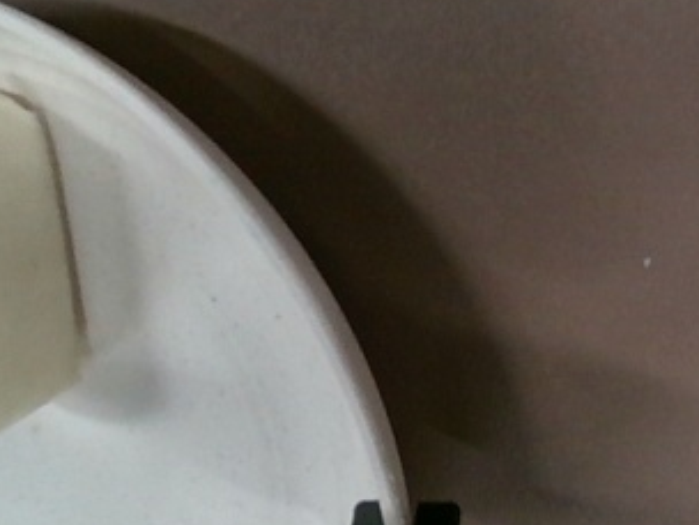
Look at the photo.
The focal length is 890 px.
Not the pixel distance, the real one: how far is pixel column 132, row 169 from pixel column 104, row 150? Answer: Approximately 0.6 cm
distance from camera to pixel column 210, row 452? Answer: Approximately 18.5 cm
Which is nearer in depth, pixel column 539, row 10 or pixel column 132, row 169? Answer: Pixel column 539, row 10
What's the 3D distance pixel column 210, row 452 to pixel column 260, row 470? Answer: Approximately 1.2 cm
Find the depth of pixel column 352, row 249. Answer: Approximately 16.1 cm
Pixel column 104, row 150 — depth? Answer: Approximately 16.6 cm
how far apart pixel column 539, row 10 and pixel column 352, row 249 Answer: Approximately 5.4 cm
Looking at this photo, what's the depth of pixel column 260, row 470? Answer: Approximately 18.0 cm
